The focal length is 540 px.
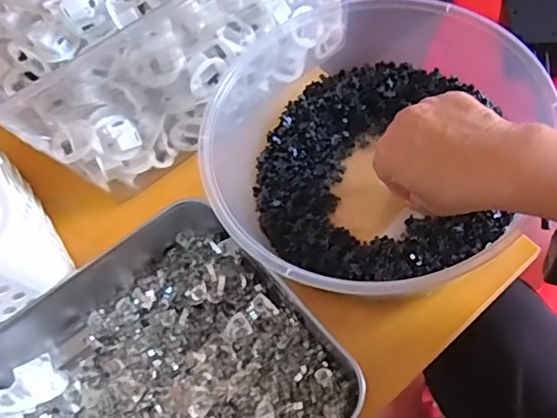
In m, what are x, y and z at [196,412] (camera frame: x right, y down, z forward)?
(-0.051, 0.133, 0.365)

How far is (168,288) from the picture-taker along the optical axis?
1.346ft

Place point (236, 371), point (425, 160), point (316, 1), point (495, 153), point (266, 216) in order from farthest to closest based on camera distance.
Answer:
1. point (316, 1)
2. point (266, 216)
3. point (236, 371)
4. point (425, 160)
5. point (495, 153)

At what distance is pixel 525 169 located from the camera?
0.888 feet

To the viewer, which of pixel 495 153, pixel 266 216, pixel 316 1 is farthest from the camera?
pixel 316 1

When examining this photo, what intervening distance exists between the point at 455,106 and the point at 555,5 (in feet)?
0.808

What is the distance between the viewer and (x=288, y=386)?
0.354 m

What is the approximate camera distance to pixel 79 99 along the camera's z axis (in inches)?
17.09

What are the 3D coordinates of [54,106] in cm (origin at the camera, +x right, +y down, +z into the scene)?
(-16.4, -7.7, 45.0)

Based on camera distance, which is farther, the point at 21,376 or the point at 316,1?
the point at 316,1

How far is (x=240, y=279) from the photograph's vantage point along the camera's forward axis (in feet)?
1.295

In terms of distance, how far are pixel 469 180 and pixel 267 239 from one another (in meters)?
0.165

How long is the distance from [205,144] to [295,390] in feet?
0.568

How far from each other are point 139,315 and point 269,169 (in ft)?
0.469

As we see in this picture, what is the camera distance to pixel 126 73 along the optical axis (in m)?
0.429

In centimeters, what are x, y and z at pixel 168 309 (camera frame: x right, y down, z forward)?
(-7.5, 7.2, 40.4)

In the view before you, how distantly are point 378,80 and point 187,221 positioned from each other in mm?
192

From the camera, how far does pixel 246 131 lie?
446 mm

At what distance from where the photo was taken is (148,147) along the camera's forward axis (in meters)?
0.445

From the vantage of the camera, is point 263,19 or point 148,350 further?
point 263,19

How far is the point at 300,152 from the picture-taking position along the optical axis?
0.432 m

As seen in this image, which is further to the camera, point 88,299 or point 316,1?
point 316,1

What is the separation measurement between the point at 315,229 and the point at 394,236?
59 millimetres
